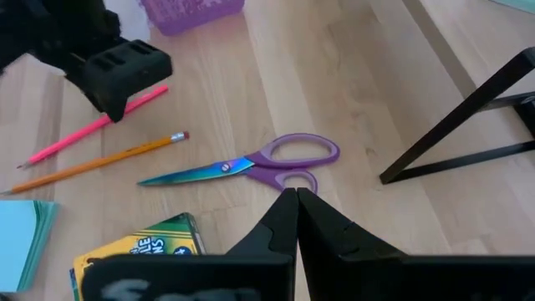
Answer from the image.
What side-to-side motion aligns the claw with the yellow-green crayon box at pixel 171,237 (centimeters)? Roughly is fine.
left by 9 cm
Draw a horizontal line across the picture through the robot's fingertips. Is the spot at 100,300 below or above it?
below
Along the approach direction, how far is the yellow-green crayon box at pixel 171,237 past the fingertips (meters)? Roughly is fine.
approximately 0.09 m
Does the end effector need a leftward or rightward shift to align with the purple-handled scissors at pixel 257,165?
left
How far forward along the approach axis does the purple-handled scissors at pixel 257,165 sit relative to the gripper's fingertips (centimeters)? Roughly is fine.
approximately 16 cm
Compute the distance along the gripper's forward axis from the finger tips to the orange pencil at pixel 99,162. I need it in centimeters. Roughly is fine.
approximately 16 cm
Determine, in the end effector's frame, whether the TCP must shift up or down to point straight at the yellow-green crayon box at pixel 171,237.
down
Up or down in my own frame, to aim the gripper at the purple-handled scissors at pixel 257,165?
down
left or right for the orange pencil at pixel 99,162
left
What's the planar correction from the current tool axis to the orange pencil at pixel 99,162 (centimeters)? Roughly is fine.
left by 19 cm, then down by 5 cm
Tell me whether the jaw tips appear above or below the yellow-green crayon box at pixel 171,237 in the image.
above
